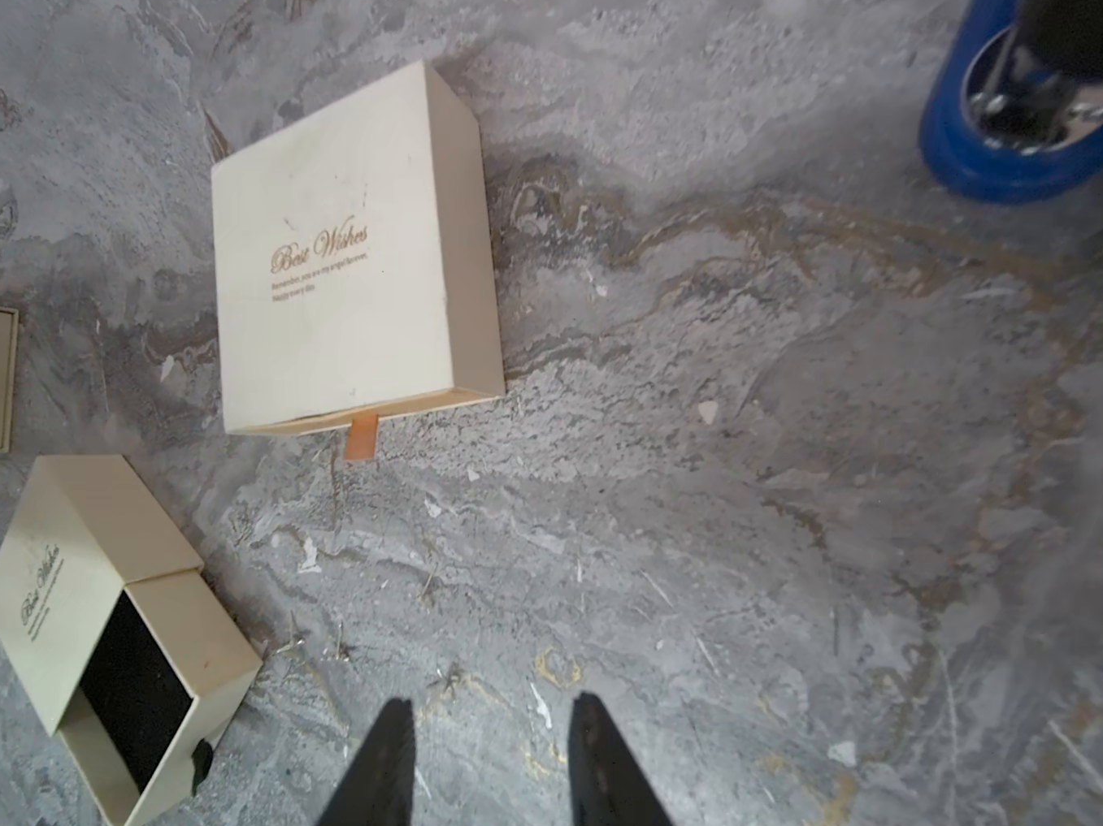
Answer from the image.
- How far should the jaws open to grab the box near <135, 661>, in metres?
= 0.088
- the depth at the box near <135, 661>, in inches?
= 9.1
